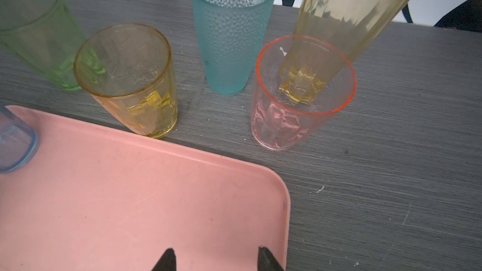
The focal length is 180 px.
Which side of the frame, left or right, holds the salmon-pink tray at pixel (x=113, y=195)?
Options: right | left
left

With 12 o'clock as straight ahead, which is closer to the direction of the salmon-pink tray at pixel (x=113, y=195) for a viewer at the camera looking where it looks: 3 o'clock or 9 o'clock?
Options: 3 o'clock | 9 o'clock
9 o'clock

